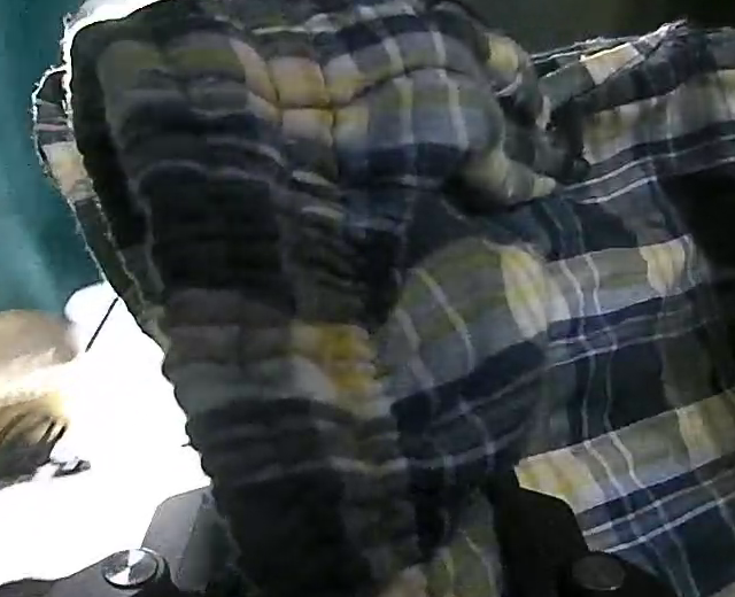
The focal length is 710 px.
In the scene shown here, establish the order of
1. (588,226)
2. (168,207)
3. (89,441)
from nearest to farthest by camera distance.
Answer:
(168,207), (588,226), (89,441)

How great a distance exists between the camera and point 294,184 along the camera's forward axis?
0.08 m

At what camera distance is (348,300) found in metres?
0.08

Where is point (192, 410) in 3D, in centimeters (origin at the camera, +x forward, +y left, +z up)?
(7.2, 1.8, -1.2)

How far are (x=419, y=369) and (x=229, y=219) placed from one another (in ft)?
0.10

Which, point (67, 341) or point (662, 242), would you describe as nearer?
point (662, 242)

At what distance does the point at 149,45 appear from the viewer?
2.85 inches

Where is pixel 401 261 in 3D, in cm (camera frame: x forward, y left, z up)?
(9.0, -0.4, 0.5)

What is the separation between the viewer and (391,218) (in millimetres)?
87

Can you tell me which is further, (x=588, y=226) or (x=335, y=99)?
(x=588, y=226)

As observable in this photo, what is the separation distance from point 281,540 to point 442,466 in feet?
0.08

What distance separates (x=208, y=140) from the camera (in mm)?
72

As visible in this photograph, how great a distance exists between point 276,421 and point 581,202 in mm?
109

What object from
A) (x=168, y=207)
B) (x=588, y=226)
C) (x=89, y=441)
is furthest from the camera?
(x=89, y=441)

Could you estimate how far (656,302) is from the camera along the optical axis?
15.7 cm

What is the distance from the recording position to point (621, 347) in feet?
0.49

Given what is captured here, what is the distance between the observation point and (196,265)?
7.3cm

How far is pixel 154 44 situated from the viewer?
0.07 meters

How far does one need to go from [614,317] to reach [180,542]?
4.13 inches

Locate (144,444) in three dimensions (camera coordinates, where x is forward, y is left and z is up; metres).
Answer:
(0.473, 0.156, -0.104)

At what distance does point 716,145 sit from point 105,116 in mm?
157

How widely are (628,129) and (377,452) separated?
5.03 inches

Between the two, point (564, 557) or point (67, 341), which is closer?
point (564, 557)
